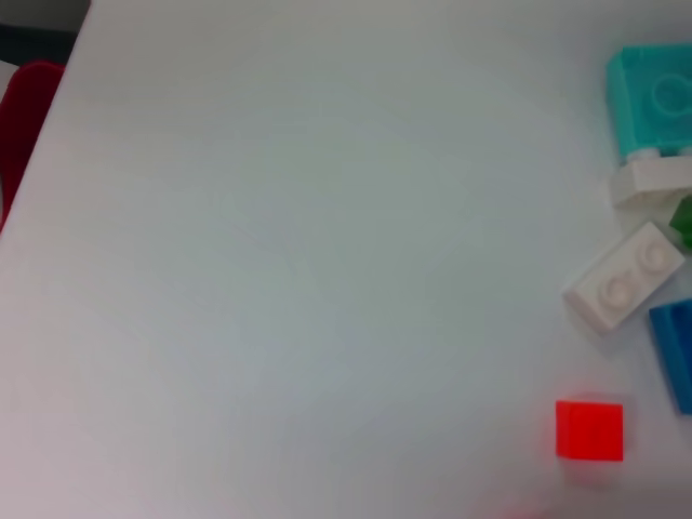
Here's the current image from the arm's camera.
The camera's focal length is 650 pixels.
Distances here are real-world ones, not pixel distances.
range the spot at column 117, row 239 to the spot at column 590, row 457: 15 centimetres
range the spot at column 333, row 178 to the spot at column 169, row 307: 6 centimetres
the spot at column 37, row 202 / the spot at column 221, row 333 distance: 7 centimetres
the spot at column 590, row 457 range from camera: 18 centimetres
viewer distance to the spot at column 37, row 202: 19 centimetres
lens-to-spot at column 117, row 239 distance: 19 centimetres
